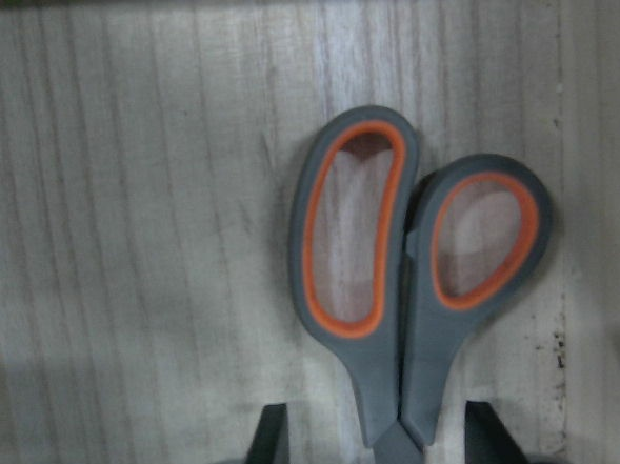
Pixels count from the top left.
camera image wise should i go up or down to be aiming at the handle located at (365, 342)
Reply in plain English.
Answer:
For the fingers to point right at the handle located at (365, 342), the wrist-cam view says move up.
